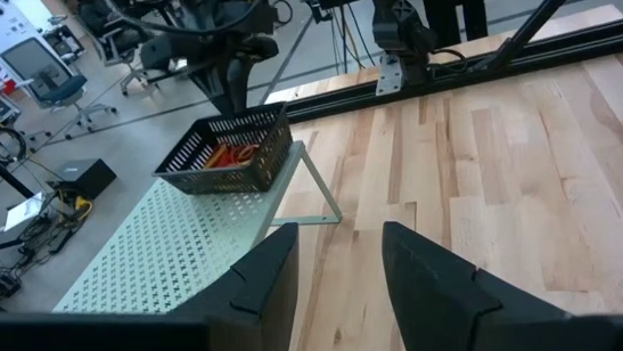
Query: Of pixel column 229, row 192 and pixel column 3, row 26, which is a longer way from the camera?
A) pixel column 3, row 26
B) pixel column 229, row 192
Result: A
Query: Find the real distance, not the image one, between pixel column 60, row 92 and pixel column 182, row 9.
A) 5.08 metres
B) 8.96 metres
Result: A
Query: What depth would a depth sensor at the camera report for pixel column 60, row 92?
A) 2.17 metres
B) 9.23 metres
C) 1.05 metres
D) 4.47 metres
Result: D
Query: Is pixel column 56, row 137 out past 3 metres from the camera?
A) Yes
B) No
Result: A
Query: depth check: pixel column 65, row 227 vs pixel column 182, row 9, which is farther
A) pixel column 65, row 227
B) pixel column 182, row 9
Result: A
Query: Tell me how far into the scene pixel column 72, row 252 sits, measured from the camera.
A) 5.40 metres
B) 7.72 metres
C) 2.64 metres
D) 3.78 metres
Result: C
